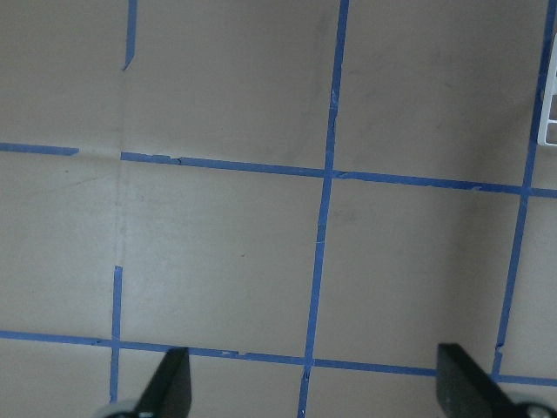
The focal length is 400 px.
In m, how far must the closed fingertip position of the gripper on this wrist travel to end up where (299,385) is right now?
0.404

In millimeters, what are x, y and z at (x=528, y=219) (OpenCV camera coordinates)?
(304, 10, 492)

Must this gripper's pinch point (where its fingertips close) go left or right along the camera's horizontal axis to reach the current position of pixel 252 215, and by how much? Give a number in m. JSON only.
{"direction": "left", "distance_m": 0.045}

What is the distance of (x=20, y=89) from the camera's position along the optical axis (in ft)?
1.570

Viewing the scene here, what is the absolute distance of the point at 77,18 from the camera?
0.466 meters

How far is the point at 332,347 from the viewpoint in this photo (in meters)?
0.519

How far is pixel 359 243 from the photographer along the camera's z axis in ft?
1.638

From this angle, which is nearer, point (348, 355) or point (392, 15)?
point (392, 15)

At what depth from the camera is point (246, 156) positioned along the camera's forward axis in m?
0.486

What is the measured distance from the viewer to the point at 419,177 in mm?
487

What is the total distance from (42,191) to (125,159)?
0.368ft

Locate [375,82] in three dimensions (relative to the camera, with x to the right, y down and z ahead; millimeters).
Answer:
(112, -150, 472)

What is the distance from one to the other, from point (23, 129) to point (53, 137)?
0.037 meters

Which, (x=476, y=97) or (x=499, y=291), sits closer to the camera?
(x=476, y=97)

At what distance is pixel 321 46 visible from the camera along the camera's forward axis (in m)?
0.467

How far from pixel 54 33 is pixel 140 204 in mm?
221

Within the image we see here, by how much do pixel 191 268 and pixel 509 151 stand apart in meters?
0.412

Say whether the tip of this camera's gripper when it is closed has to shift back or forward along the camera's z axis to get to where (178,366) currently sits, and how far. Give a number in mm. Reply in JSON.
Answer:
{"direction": "back", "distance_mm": 28}

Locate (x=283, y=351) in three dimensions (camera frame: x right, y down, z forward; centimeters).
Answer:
(0.5, 18.1, 52.0)

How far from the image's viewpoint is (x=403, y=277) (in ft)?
1.655

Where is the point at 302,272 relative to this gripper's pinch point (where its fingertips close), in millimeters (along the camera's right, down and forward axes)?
(16, 19, 345)

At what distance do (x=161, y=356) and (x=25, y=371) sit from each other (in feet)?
0.597

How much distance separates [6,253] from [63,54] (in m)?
0.256

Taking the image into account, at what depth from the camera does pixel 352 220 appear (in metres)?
0.495
